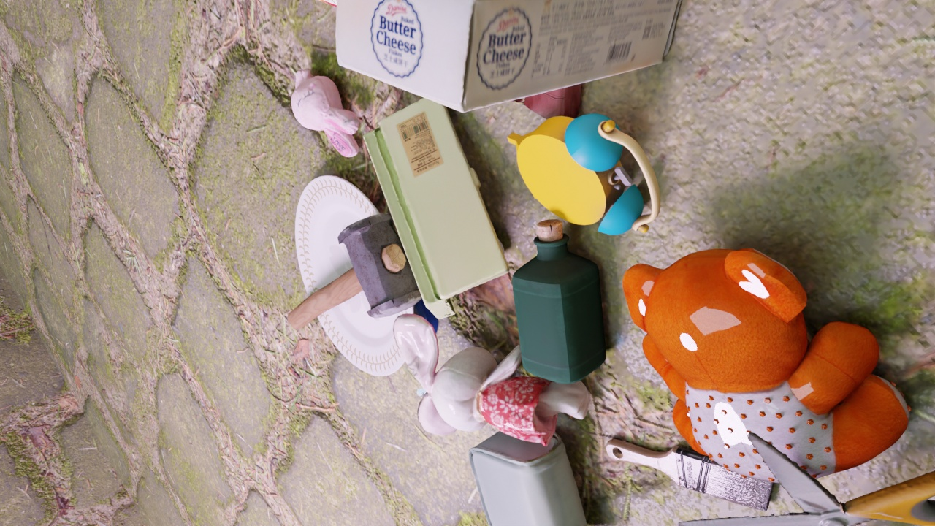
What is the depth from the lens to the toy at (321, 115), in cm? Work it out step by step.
Opposite edges: (291, 96), (359, 147)
True size across the line of sight ≈ 9.2 cm
Size in the image = √((359 - 291)² + (147 - 96)²) = 85 px
Focal length ≈ 670 px
Depth = focal length × true size / size in the image = 670 × 9.2 / 85 = 72.5 cm
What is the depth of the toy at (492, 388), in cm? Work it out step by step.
Opposite edges: (395, 338), (590, 399)
True size across the line of sight ≈ 19.6 cm
Size in the image = √((590 - 395)² + (399 - 338)²) = 204 px
Depth = focal length × true size / size in the image = 670 × 19.6 / 204 = 64.4 cm
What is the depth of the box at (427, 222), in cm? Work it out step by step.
Opposite edges: (401, 109), (471, 289)
True size across the line of sight ≈ 17.9 cm
Size in the image = √((471 - 401)² + (289 - 109)²) = 193 px
Depth = focal length × true size / size in the image = 670 × 17.9 / 193 = 62.1 cm
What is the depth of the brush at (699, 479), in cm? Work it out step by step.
Opposite edges: (612, 439), (769, 503)
True size across the line of sight ≈ 14.3 cm
Size in the image = √((769 - 612)² + (503 - 439)²) = 170 px
Depth = focal length × true size / size in the image = 670 × 14.3 / 170 = 56.4 cm
